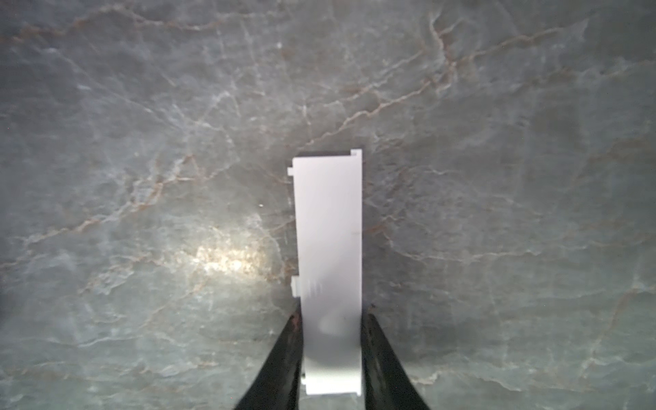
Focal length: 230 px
Query: Depth estimate for the thin white cover strip at pixel (328, 231), please. Give it in inches. Use a full sentence.
Result: Measured from the camera, the thin white cover strip at pixel (328, 231) is 3 inches away.
Query: Does the extended centerline of the gripper come within 2 inches of the thin white cover strip at pixel (328, 231)? (Y/N)
Result: Y.
